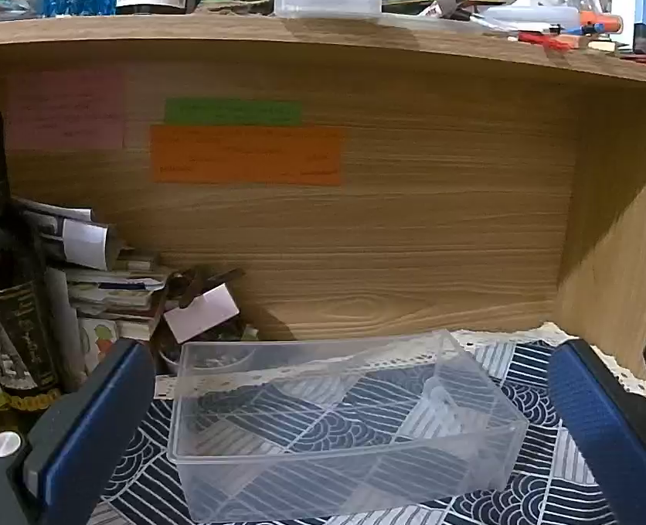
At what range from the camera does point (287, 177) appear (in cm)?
50.6

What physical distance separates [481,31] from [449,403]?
0.342 metres

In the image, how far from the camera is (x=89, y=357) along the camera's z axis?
16.41 inches

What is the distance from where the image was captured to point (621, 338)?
47.9 cm

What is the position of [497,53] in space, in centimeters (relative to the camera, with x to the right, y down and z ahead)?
(11.7, -13.9, 28.3)

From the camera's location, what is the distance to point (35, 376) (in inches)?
13.16

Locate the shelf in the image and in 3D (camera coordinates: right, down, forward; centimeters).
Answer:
[275,37], at (-3.0, -13.2, 25.9)

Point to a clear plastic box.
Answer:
[343,424]

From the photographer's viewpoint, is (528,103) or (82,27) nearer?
(82,27)

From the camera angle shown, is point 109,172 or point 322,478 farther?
point 109,172

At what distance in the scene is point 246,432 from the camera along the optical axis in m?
0.416

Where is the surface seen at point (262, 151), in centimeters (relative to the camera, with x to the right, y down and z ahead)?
(-6.5, -11.7, 49.2)

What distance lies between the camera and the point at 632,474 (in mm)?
66

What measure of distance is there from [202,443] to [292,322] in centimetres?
20.6

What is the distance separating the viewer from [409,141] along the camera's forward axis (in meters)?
0.514

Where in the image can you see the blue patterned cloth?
(507,512)

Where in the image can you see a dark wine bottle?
(3, 271)

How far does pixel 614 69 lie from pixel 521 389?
33.8 centimetres

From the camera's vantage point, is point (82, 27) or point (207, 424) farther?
point (207, 424)

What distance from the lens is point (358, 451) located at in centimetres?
30.1

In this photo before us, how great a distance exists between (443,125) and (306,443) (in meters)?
0.369
